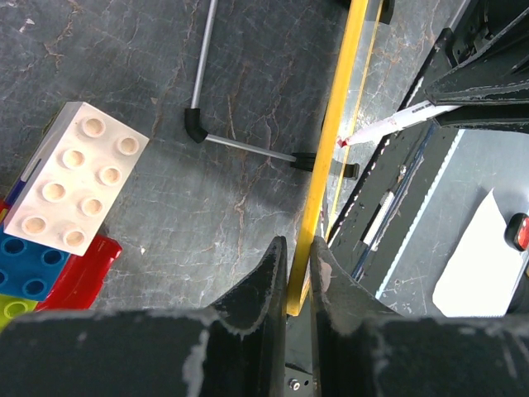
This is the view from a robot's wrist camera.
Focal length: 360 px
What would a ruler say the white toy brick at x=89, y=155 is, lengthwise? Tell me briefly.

Estimated 63 mm.

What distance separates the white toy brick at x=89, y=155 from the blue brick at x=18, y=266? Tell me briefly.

About 63 mm, straight-line.

